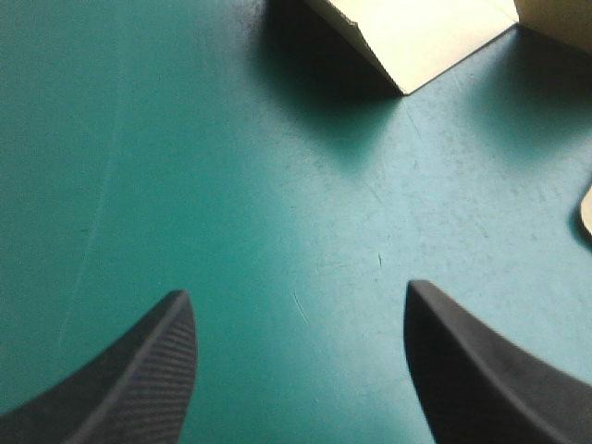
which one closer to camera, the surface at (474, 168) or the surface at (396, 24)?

The surface at (474, 168).

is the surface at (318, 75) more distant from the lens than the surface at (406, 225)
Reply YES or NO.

YES.

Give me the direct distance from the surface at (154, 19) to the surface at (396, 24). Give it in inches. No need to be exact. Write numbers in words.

Eight inches.

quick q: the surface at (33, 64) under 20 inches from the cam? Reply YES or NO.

YES.

